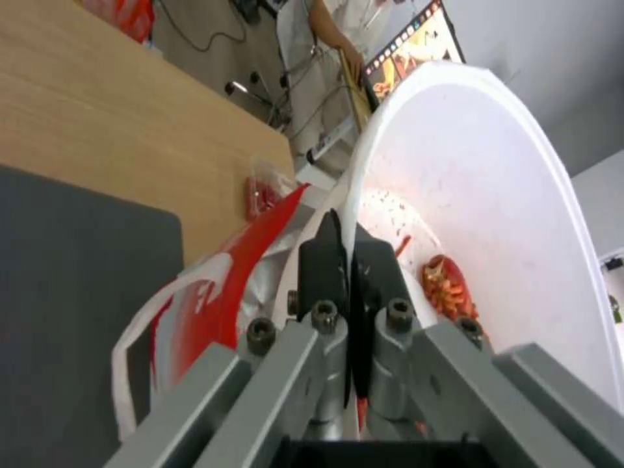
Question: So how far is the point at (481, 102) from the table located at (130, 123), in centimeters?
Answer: I get 52.6 centimeters.

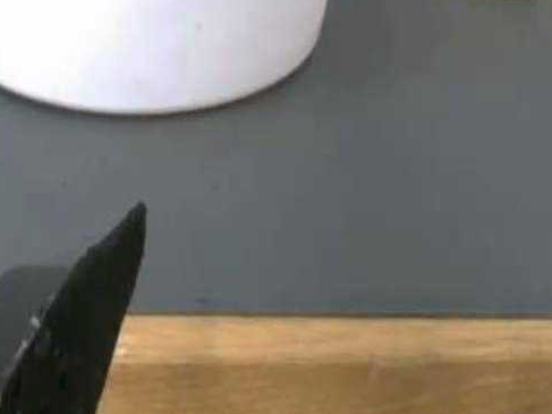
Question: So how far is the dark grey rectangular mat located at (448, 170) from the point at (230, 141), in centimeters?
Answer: I get 9.0 centimeters.

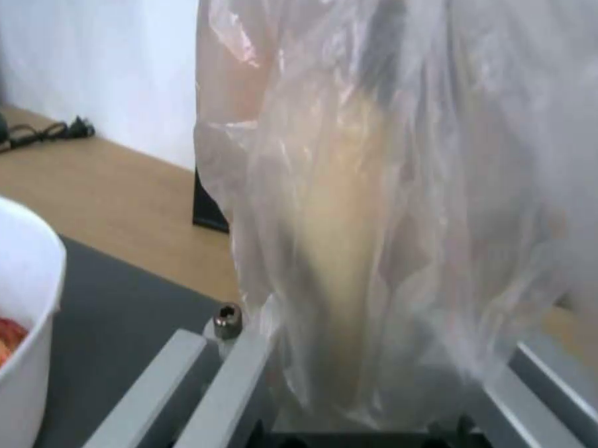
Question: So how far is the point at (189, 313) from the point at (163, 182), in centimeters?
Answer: I get 26.9 centimeters.

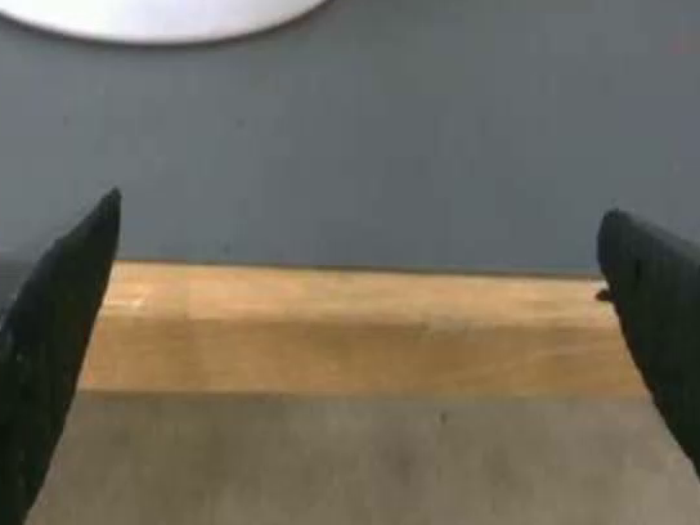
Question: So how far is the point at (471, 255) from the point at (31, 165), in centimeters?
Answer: I get 12.6 centimeters.

